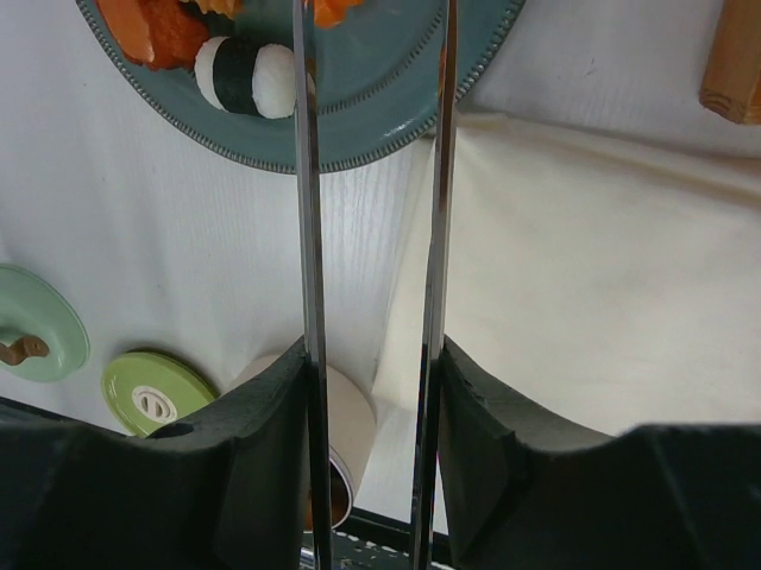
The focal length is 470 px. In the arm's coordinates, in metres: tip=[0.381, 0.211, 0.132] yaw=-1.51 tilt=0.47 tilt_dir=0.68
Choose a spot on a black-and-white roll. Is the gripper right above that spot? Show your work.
Black-and-white roll: at (246, 77)
Going straight down, the gripper lands at: (433, 225)
Offset right in the image ≈ -0.082 m
Offset up in the image ≈ 0.069 m
Image right, in the arm's axes = (cos(yaw), sin(yaw)) = (cos(-1.51), sin(-1.51)) = (0.061, -0.998)
Image up, in the arm's axes = (-sin(yaw), cos(yaw)) = (0.998, 0.061)
Move = offset right × image right + offset up × image up = -0.082 × (0.061, -0.998) + 0.069 × (0.998, 0.061) = (0.064, 0.086) m
New position = tip + move = (0.381, 0.211) + (0.064, 0.086) = (0.445, 0.297) m
Distance to move = √(0.064² + 0.086²) = 0.107 m
Lined up (within 0.02 m)? 0.107 ≥ 0.02, so no
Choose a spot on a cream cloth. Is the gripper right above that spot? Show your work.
Cream cloth: at (607, 254)
Going straight down, the gripper lands at: (433, 225)
Offset right in the image ≈ 0.083 m
Offset up in the image ≈ -0.005 m
Image right, in the arm's axes = (cos(yaw), sin(yaw)) = (cos(-1.51), sin(-1.51)) = (0.061, -0.998)
Image up, in the arm's axes = (-sin(yaw), cos(yaw)) = (0.998, 0.061)
Move = offset right × image right + offset up × image up = 0.083 × (0.061, -0.998) + (-0.005) × (0.998, 0.061) = (0.000, -0.083) m
New position = tip + move = (0.381, 0.211) + (0.000, -0.083) = (0.381, 0.128) m
Distance to move = √(0.000² + (-0.083)²) = 0.083 m
Lined up (within 0.02 m)? 0.083 ≥ 0.02, so no
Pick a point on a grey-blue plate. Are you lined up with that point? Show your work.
Grey-blue plate: at (376, 59)
Going straight down, the gripper lands at: (433, 225)
Offset right in the image ≈ -0.031 m
Offset up in the image ≈ 0.075 m
Image right, in the arm's axes = (cos(yaw), sin(yaw)) = (cos(-1.51), sin(-1.51)) = (0.061, -0.998)
Image up, in the arm's axes = (-sin(yaw), cos(yaw)) = (0.998, 0.061)
Move = offset right × image right + offset up × image up = -0.031 × (0.061, -0.998) + 0.075 × (0.998, 0.061) = (0.073, 0.036) m
New position = tip + move = (0.381, 0.211) + (0.073, 0.036) = (0.454, 0.247) m
Distance to move = √(0.073² + 0.036²) = 0.081 m
Lined up (within 0.02 m)? 0.081 ≥ 0.02, so no
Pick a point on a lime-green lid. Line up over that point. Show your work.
Lime-green lid: at (151, 391)
Going straight down, the gripper lands at: (433, 225)
Offset right in the image ≈ -0.228 m
Offset up in the image ≈ -0.176 m
Image right, in the arm's axes = (cos(yaw), sin(yaw)) = (cos(-1.51), sin(-1.51)) = (0.061, -0.998)
Image up, in the arm's axes = (-sin(yaw), cos(yaw)) = (0.998, 0.061)
Move = offset right × image right + offset up × image up = -0.228 × (0.061, -0.998) + (-0.176) × (0.998, 0.061) = (-0.190, 0.217) m
New position = tip + move = (0.381, 0.211) + (-0.190, 0.217) = (0.191, 0.428) m
Distance to move = √((-0.190)² + 0.217²) = 0.288 m
Lined up before the move (within 0.02 m)? 0.288 ≥ 0.02, so no
